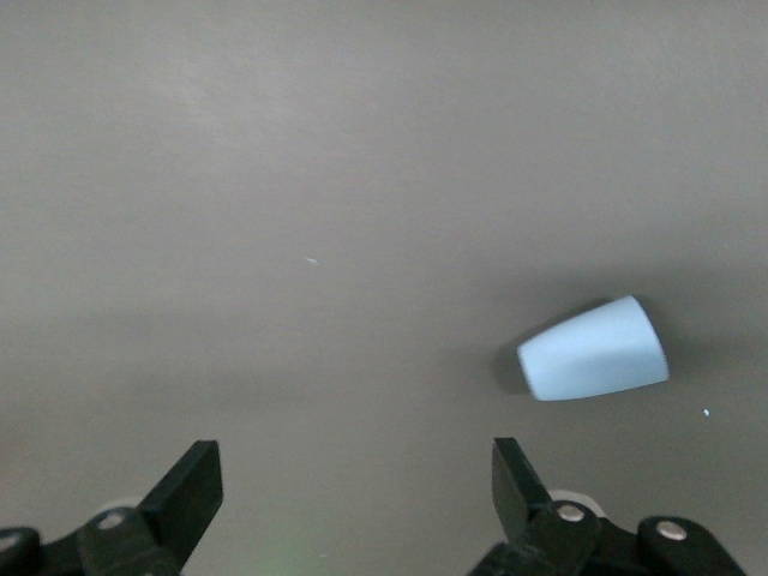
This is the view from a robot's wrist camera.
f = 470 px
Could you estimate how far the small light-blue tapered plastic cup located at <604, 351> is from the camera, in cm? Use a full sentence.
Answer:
The range from the camera to the small light-blue tapered plastic cup located at <604, 351> is 38.7cm.
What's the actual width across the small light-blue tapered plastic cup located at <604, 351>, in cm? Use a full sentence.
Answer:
To fit around the small light-blue tapered plastic cup located at <604, 351>, the fingers should spread 6.9cm.
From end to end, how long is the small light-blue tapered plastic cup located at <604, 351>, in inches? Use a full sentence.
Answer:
The longest side of the small light-blue tapered plastic cup located at <604, 351> is approximately 4.3in.
